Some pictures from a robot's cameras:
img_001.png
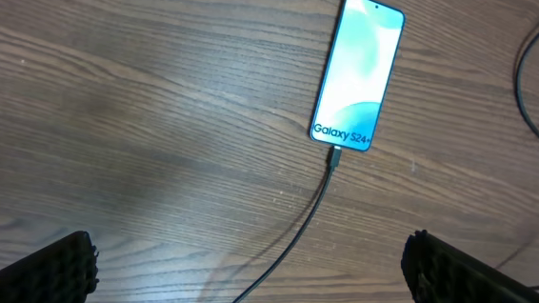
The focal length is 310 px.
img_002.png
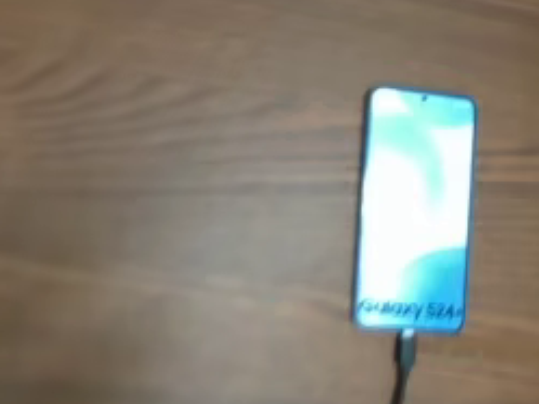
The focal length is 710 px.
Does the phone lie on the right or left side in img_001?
right

